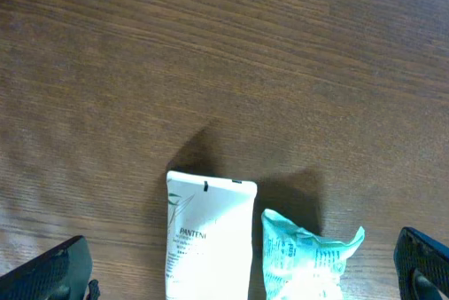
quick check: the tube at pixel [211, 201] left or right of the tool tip left
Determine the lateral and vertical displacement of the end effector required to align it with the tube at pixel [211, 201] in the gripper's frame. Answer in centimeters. left 1.7 centimeters, then down 5.1 centimeters
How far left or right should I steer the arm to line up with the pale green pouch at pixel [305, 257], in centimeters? right 4.9 centimeters
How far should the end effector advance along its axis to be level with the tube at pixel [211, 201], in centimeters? 9.6 centimeters
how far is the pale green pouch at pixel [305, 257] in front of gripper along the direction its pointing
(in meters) 0.078 meters
